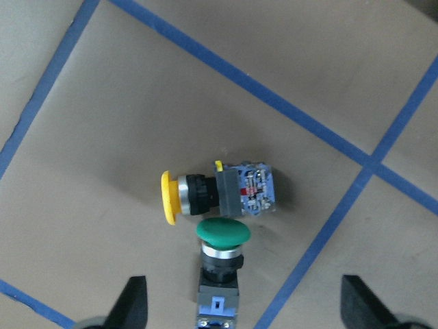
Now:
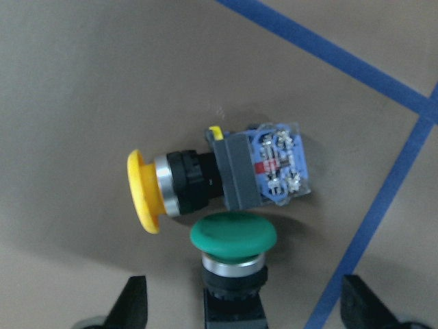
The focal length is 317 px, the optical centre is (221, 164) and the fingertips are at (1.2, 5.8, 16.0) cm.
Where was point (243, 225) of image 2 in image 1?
[230, 226]
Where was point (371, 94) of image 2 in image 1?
[329, 149]
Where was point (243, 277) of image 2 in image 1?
[226, 259]
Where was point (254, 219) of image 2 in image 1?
[237, 224]
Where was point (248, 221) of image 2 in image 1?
[233, 224]
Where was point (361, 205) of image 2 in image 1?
[316, 224]
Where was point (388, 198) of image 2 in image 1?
[336, 222]
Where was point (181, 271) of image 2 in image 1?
[187, 253]
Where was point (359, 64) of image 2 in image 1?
[322, 128]
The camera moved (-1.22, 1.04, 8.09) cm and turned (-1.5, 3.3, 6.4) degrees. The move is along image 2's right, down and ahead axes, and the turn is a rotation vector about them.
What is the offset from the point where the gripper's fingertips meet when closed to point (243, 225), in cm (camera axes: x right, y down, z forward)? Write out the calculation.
In image 1: (230, 226)
Lens distortion: small
Corrected for the turn = (230, 226) rotated by (1.5, -3.3, -6.4) degrees = (218, 217)
Shift in x = 218 − 243 = -25 px
Pixels from centre = 218 − 221 = -3 px
Depth = (focal length × move right − pixels from centre × move ahead) / shift = (317 × (-1.22) − (-3) × 8.09) / (-25) = (-386.74 − (-24.27)) / (-25) = -362.47 / (-25) = 14.5 cm
Right of the camera = (x − centre x) × depth / focal length = (243 − 221) × 14.5 / 317 = 1.0 cm
Down from the camera = (y − centre y) × depth / focal length = (225 − 164) × 14.5 / 317 = 2.8 cm
Offset = (right, down, depth) − fingertips = (1.0, 2.8, 14.5) − (1.2, 5.8, 16.0) = (-0.2, -3.0, -1.5) cm
Would the fingertips close on that exact spot? no
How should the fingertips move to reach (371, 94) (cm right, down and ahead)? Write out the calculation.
In image 1: (329, 149)
Lens distortion: small
Corrected for the turn = (329, 149) rotated by (1.5, -3.3, -6.4) degrees = (306, 130)
Shift in x = 306 − 371 = -65 px
Pixels from centre = 306 − 221 = 85 px
Depth = (focal length × move right − pixels from centre × move ahead) / shift = (317 × (-1.22) − 85 × 8.09) / (-65) = (-386.74 − 687.65) / (-65) = -1074.39 / (-65) = 16.5 cm
Right of the camera = (x − centre x) × depth / focal length = (371 − 221) × 16.5 / 317 = 7.8 cm
Down from the camera = (y − centre y) × depth / focal length = (94 − 164) × 16.5 / 317 = -3.6 cm
Offset = (right, down, depth) − fingertips = (7.8, -3.6, 16.5) − (1.2, 5.8, 16.0) = (6.6, -9.4, 0.5) cm
Would the fingertips close on that exact spot? no
